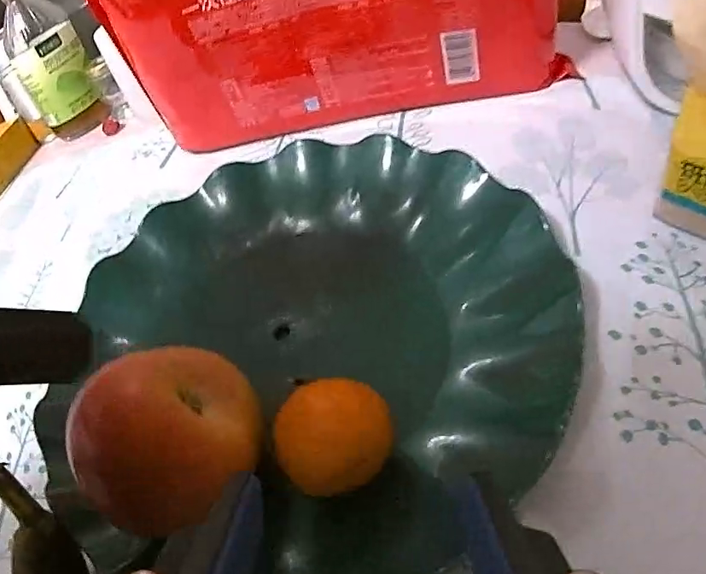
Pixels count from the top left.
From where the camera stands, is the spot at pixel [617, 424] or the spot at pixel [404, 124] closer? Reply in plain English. It's the spot at pixel [617, 424].
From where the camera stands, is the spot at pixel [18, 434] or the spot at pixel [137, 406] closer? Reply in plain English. It's the spot at pixel [137, 406].
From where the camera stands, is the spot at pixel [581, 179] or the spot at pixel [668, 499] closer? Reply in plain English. It's the spot at pixel [668, 499].
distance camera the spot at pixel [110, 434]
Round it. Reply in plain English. It's 14 cm away.
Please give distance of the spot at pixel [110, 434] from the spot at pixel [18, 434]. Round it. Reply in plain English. It comes to 15 cm.
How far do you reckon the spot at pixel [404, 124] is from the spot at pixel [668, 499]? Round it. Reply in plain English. Close to 27 cm.
